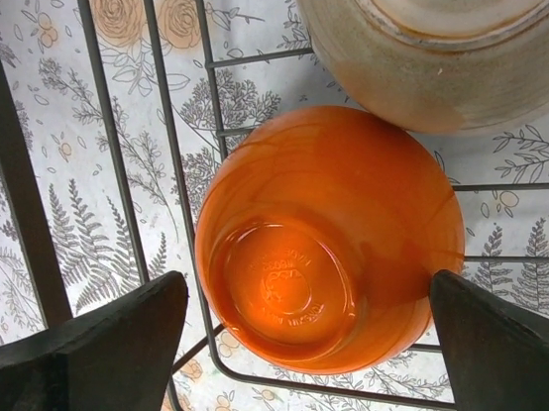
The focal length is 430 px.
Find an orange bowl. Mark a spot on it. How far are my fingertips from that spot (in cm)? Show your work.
Where the fingertips would meet: at (307, 280), depth ≈ 14.9 cm
Orange bowl: at (327, 238), depth ≈ 13.8 cm
Forward = object depth - fingertip depth = 13.8 - 14.9 = -1.1 cm
Right of the fingertips ≈ 0.6 cm
Down from the fingertips ≈ -1.5 cm
Distance = √(forward² + right² + down²) = √((-1.1)² + 0.6² + (-1.5)²) = 2.0 cm
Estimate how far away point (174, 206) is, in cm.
25.0
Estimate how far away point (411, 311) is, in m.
0.150
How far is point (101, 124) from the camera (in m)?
0.249
